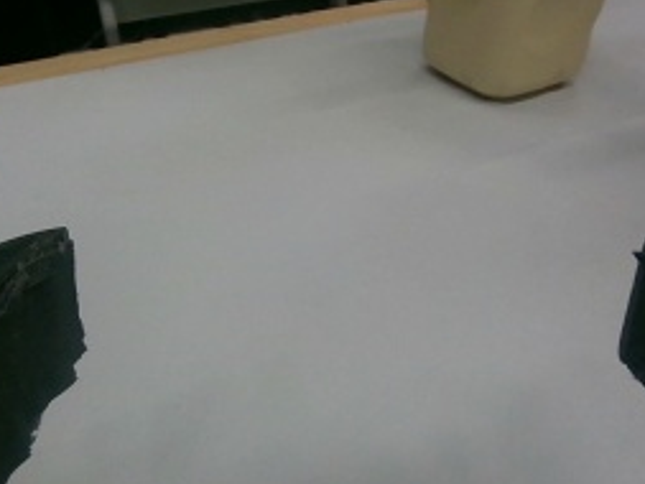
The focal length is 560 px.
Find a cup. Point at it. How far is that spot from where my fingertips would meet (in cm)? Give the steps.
Where the fingertips would meet: pixel (345, 269), depth ≈ 11.4 cm
Cup: pixel (521, 6), depth ≈ 29.4 cm
Ahead = object depth − fingertip depth = 29.4 − 11.4 = 18.0 cm
Right of the fingertips ≈ 10.9 cm
Down from the fingertips ≈ -12.9 cm
Straight-line distance = √(ahead² + right² + down²) = √(18.0² + 10.9² + (-12.9)²) = 24.7 cm
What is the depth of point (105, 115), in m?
0.330
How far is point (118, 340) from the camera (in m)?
0.193
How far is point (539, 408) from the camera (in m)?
0.169
